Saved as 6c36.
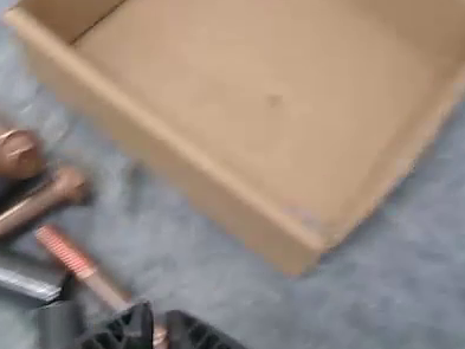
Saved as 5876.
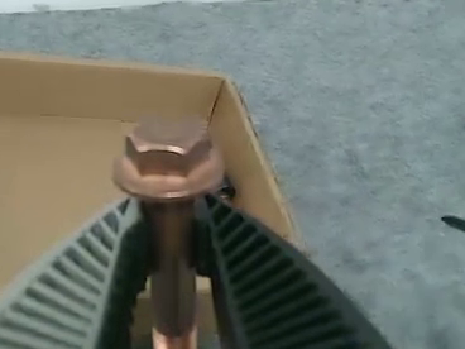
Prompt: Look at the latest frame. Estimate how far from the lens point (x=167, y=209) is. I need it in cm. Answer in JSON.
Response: {"value_cm": 11}

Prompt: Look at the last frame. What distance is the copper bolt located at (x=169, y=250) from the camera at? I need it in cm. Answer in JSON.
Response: {"value_cm": 12}

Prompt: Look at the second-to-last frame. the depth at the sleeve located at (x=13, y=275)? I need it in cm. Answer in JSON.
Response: {"value_cm": 20}

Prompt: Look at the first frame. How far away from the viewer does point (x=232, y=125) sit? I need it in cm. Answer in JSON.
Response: {"value_cm": 26}

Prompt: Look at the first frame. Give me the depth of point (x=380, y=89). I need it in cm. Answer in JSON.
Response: {"value_cm": 27}

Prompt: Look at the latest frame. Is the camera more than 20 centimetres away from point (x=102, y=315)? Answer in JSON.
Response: {"value": false}

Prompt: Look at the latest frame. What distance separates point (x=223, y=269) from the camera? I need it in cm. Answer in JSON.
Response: {"value_cm": 11}

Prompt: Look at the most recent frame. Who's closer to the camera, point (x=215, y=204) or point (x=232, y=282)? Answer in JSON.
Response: {"value": "point (x=232, y=282)"}

